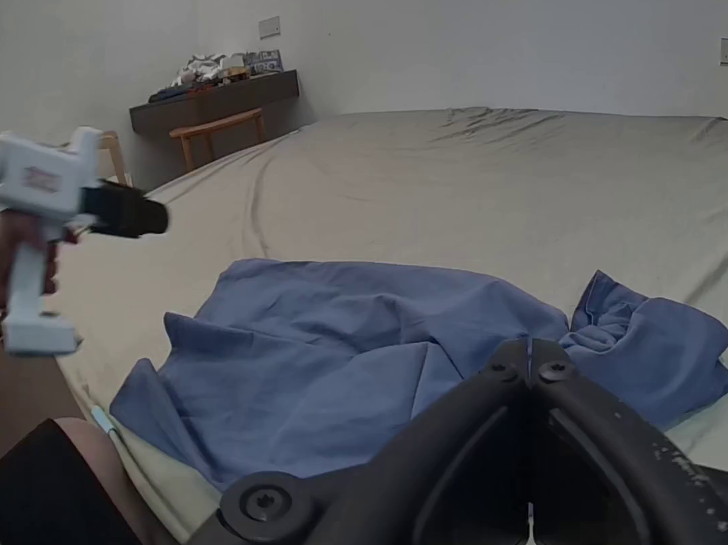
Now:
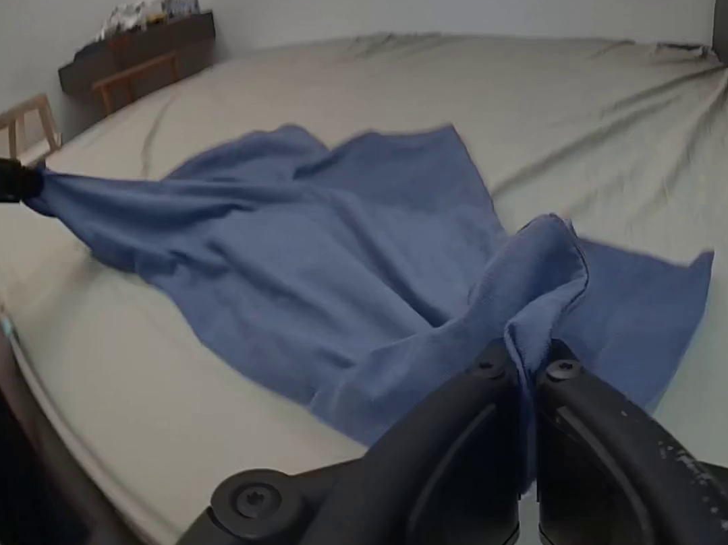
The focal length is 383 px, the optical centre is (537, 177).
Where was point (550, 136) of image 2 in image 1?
[705, 235]
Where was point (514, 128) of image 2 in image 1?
[668, 226]
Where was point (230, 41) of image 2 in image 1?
[315, 103]
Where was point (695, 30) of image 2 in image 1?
out of view
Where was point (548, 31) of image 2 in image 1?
[643, 108]
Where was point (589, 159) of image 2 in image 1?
out of view
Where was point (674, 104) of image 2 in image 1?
out of view
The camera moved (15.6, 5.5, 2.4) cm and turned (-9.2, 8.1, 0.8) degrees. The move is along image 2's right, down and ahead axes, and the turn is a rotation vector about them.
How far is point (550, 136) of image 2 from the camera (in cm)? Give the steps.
Match in image 1: (705, 235)
Lens distortion: too large to triangulate
Estimated depth ≈ 54.9 cm
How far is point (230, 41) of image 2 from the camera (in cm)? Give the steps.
Match in image 1: (315, 103)
Lens distortion: too large to triangulate
Estimated depth ≈ 139.4 cm
